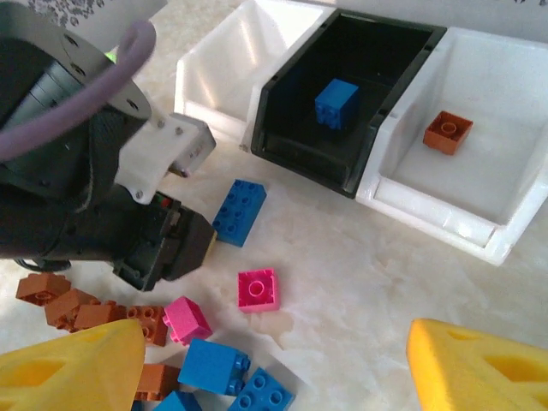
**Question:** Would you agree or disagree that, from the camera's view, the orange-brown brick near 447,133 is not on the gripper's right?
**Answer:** disagree

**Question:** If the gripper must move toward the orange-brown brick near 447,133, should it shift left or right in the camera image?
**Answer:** right

